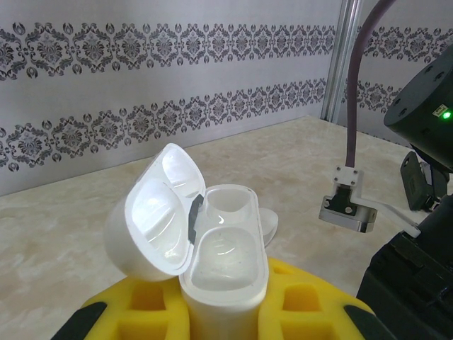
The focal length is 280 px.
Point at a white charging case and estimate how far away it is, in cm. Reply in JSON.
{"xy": [225, 262], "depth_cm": 7.0}
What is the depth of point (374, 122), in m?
0.757
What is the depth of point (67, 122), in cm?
44.6
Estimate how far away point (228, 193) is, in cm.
10.1
